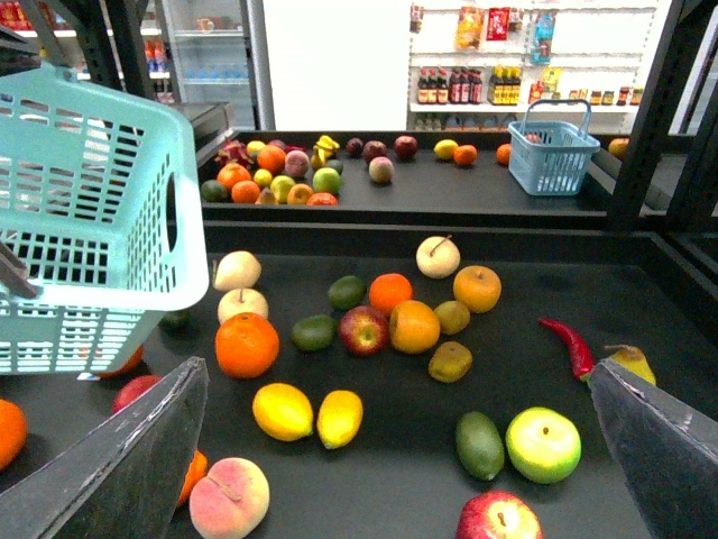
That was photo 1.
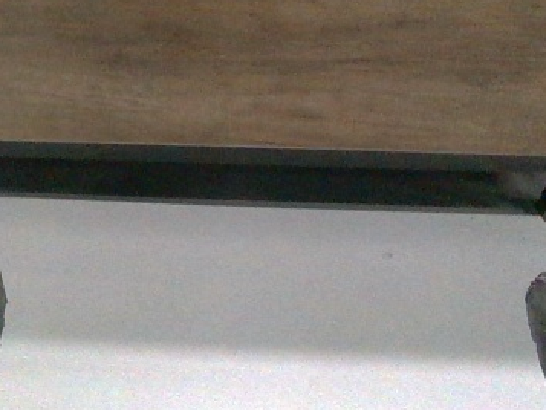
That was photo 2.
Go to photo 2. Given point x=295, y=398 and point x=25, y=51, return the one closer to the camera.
point x=295, y=398
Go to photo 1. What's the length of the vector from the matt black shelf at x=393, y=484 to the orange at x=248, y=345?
28.0 centimetres
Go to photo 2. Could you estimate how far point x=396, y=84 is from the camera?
87.2 centimetres
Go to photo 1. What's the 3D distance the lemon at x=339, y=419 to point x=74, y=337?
31.7 centimetres
